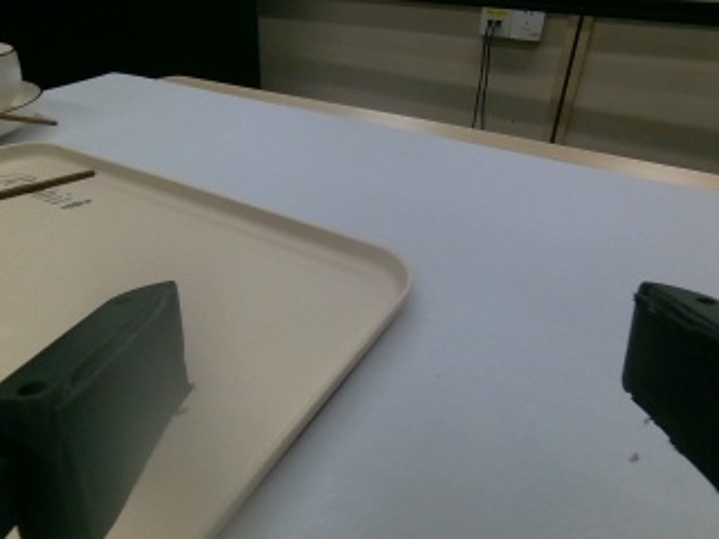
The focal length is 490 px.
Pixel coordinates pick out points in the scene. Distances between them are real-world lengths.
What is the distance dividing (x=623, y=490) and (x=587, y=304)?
11.2 cm

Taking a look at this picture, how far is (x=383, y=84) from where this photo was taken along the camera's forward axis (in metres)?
1.665

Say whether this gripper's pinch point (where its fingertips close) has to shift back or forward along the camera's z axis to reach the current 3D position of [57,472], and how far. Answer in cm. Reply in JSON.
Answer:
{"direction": "back", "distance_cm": 5.4}

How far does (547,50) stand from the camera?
1.388 metres

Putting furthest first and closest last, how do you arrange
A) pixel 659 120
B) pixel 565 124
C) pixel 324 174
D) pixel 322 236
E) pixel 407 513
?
pixel 565 124 → pixel 659 120 → pixel 324 174 → pixel 322 236 → pixel 407 513

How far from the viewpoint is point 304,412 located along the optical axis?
188 millimetres

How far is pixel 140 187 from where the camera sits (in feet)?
1.186

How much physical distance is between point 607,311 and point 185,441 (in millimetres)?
216

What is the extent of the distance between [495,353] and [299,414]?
9.9 centimetres

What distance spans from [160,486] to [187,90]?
1.740 ft

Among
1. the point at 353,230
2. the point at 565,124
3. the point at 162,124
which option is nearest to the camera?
the point at 353,230

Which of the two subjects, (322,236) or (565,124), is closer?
(322,236)

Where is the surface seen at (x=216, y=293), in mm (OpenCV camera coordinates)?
(-76, 13, 260)

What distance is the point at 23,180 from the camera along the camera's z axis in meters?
0.374

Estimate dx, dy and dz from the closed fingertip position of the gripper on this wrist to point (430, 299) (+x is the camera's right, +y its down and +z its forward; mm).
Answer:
(29, 10, 152)

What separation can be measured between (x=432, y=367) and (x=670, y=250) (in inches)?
7.80

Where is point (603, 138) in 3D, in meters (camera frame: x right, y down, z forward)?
(0.718, -0.387, 1.430)

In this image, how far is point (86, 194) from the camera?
35.3cm

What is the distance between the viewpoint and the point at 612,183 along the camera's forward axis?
1.306 ft

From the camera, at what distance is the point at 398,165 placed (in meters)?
0.415

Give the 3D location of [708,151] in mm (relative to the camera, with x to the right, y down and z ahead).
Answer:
(953, -322, 1319)

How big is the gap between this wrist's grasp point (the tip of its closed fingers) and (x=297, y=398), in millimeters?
109

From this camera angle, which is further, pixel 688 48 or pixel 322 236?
pixel 688 48

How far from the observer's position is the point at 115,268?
10.96 inches

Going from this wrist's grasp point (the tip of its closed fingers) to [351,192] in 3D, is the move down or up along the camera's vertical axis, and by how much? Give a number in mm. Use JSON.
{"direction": "up", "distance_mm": 65}

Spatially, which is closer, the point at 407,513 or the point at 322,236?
the point at 407,513

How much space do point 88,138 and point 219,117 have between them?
0.125 metres
